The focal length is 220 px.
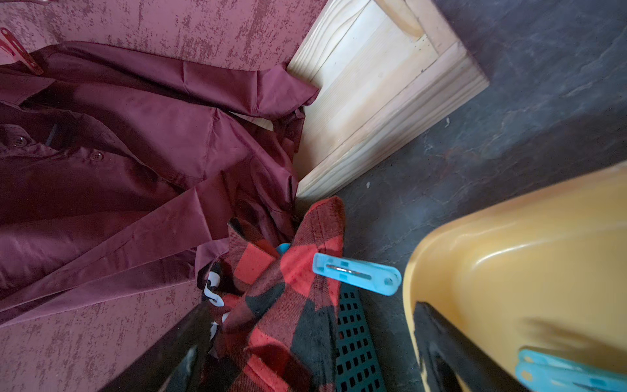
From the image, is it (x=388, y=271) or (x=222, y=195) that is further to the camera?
(x=222, y=195)

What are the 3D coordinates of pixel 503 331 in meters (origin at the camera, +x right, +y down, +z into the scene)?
(0.138, 0.092, 0.155)

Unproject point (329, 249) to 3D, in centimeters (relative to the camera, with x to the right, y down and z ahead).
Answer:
(1.4, 3.7, 15.3)

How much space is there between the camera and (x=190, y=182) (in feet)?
1.220

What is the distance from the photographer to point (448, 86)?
184 mm

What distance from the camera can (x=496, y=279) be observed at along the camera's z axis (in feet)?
0.533

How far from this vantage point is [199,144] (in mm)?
371

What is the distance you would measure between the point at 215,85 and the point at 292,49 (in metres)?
0.156

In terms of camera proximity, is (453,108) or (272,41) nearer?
(453,108)

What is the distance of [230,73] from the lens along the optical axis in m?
0.420

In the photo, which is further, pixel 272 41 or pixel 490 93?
pixel 272 41

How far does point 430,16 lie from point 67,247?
0.424 m

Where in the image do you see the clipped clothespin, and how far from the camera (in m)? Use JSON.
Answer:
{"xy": [355, 274], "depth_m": 0.137}

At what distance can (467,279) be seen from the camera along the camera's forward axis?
0.175 metres

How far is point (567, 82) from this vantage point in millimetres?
153

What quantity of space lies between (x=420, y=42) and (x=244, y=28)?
28.6cm

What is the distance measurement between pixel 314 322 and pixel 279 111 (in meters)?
0.328

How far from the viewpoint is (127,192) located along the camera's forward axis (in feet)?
1.032
